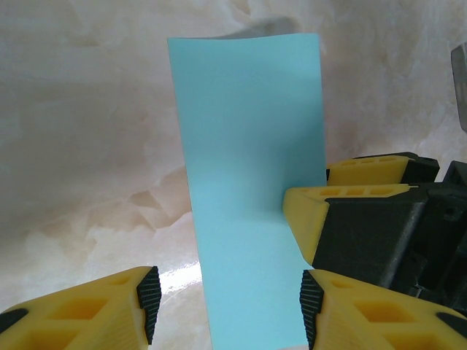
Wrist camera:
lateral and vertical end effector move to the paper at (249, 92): right by 1.0cm, up by 4.4cm
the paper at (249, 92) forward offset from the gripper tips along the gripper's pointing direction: 9.4cm
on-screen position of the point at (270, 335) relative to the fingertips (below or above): below
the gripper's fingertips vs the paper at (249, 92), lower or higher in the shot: lower
